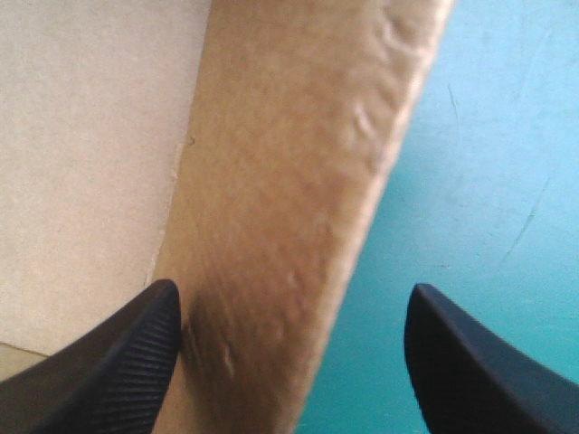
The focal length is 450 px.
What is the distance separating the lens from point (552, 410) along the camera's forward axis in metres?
0.066

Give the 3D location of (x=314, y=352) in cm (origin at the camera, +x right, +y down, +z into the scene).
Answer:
(0.4, 2.6, 7.4)

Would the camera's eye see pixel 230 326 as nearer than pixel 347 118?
No

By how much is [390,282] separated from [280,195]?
0.353 feet

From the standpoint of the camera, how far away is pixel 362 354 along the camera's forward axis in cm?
18.8

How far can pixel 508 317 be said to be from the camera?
0.179 metres

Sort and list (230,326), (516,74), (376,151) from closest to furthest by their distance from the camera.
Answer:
(376,151) → (230,326) → (516,74)

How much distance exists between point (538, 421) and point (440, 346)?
36mm

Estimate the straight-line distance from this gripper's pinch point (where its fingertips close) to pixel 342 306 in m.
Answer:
0.065

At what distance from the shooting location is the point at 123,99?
0.548 ft

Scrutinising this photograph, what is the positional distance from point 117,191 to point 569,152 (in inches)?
6.64

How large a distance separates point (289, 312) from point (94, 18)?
0.137 metres

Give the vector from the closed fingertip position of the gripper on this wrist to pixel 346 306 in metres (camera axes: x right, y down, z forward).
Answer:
(0.022, 0.013, 0.060)

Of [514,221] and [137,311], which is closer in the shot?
[137,311]

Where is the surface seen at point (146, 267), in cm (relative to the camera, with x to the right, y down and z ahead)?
(-5.8, 2.9, 18.4)

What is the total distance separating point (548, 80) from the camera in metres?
0.154

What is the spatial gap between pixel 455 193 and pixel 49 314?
175 millimetres

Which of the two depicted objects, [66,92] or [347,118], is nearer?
[347,118]

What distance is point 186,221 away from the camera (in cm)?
14.3

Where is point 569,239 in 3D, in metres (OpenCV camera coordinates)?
(0.105, 0.016, 0.169)

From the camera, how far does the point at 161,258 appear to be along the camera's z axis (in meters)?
0.174

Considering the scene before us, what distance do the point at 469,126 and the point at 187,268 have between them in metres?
0.109

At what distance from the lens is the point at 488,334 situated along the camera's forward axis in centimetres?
9.2

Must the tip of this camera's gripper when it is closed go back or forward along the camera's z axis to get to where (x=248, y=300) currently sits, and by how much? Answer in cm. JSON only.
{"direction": "back", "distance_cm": 3.2}

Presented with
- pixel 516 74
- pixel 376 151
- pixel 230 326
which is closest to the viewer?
pixel 376 151

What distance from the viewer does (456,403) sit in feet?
0.297

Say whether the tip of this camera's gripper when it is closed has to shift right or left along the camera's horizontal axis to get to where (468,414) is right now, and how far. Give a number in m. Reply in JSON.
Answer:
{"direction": "right", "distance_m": 0.033}
